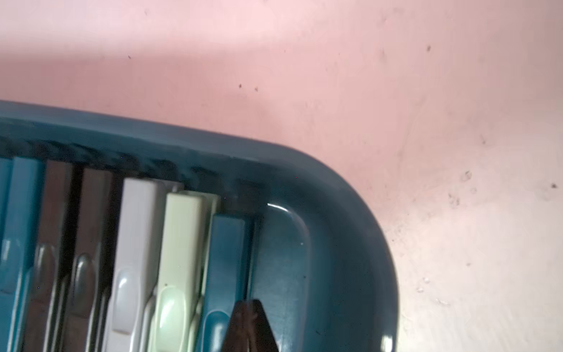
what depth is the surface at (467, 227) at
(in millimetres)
The surface at (467, 227) has a depth from the camera of 153 millimetres.
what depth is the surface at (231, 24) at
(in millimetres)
The surface at (231, 24) has a depth from the camera of 165 millimetres.
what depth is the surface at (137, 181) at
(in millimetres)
The surface at (137, 181) has a depth from the camera of 130 millimetres.
